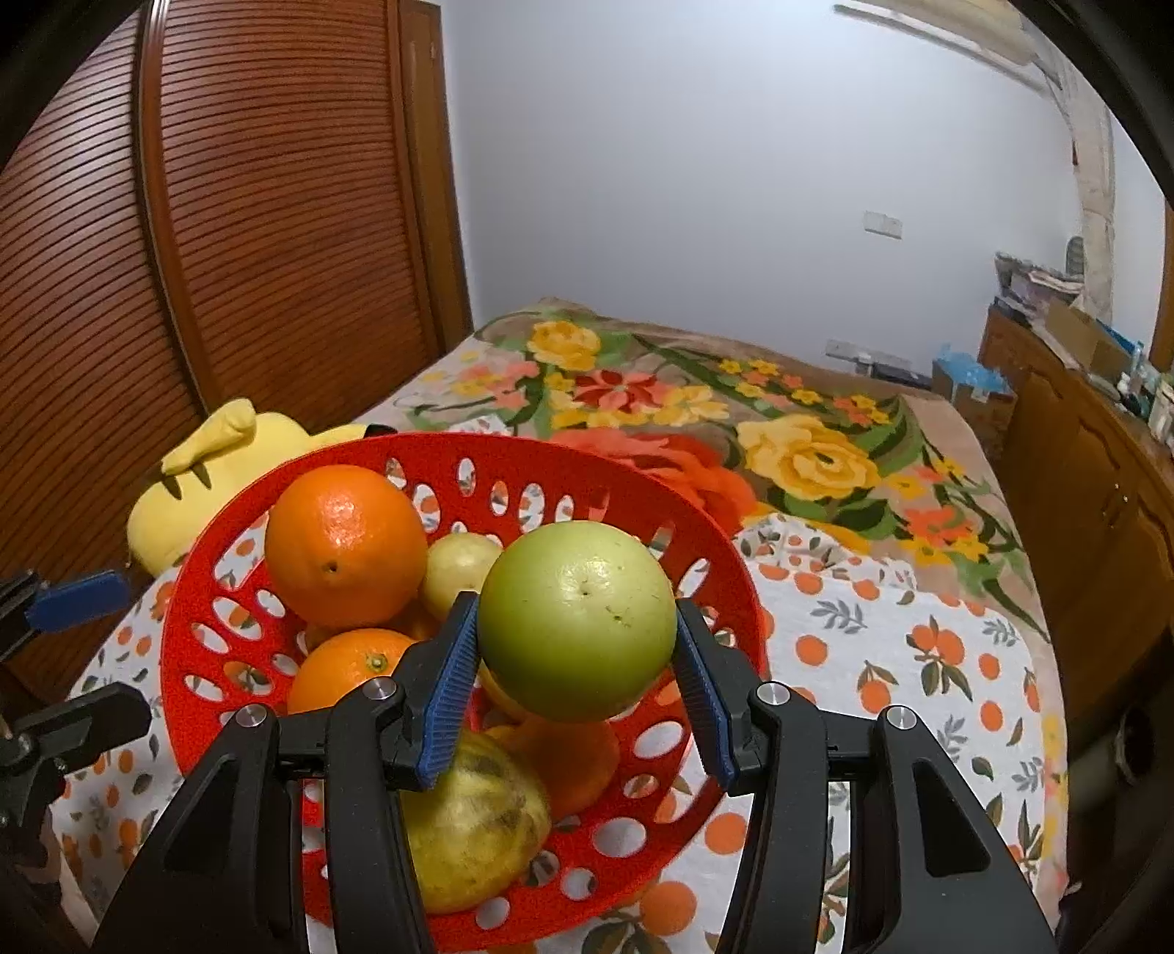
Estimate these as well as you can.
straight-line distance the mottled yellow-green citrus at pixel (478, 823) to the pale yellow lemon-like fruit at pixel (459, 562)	13.2 centimetres.
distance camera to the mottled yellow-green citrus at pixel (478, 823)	8.3 centimetres.
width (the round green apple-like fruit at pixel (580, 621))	4.6 centimetres.
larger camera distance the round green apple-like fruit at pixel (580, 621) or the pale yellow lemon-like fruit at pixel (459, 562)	The pale yellow lemon-like fruit.
